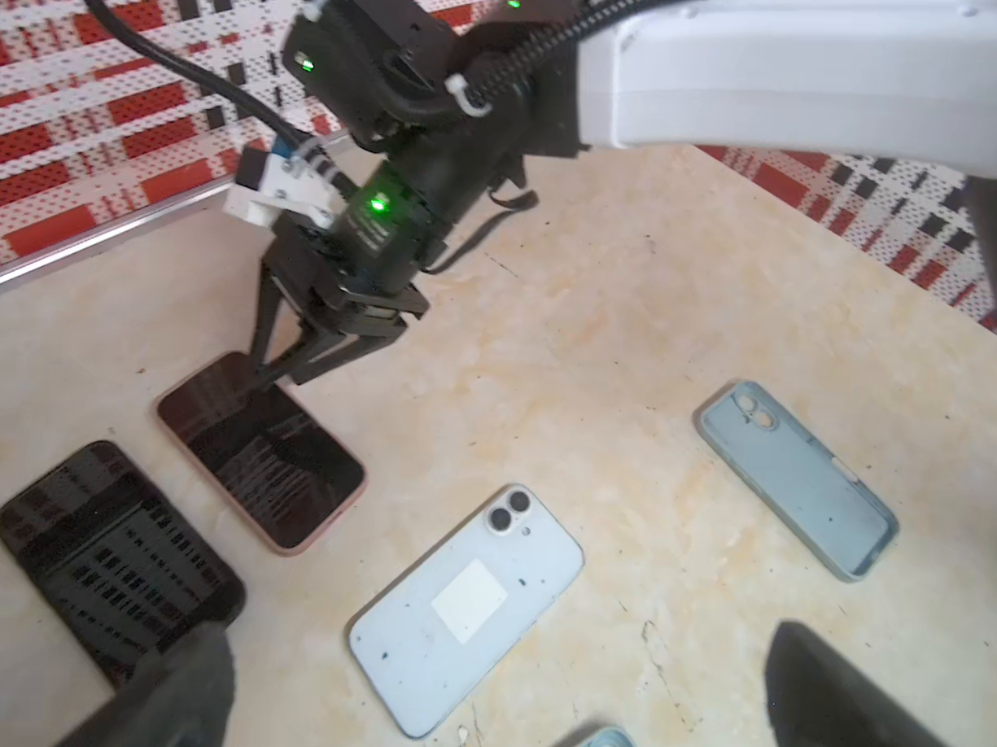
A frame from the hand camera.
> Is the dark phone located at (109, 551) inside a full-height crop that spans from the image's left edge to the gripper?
Yes
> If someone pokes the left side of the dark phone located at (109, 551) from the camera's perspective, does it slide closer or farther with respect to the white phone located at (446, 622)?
Closer
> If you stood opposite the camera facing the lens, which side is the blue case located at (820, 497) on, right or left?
Left
